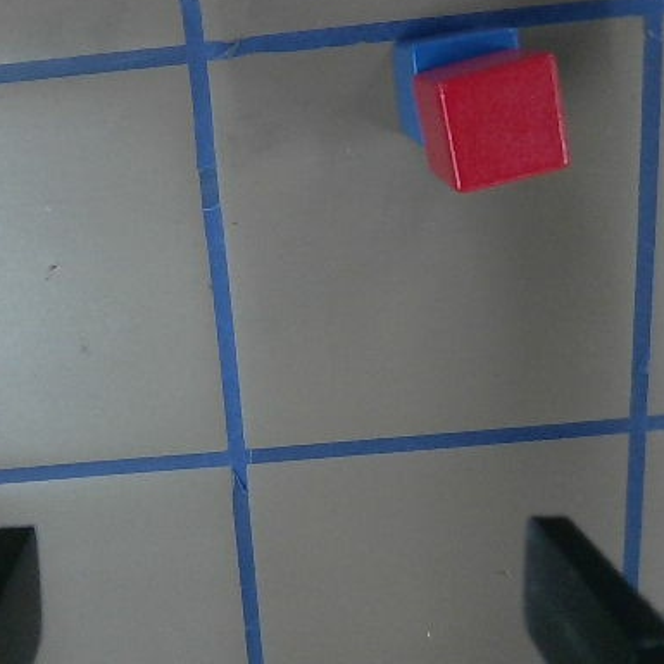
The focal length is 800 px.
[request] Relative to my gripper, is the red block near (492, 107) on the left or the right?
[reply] right
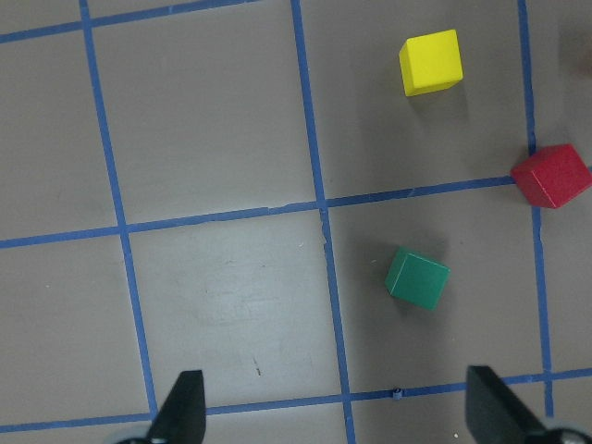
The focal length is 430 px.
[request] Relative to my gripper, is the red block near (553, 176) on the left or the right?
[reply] right
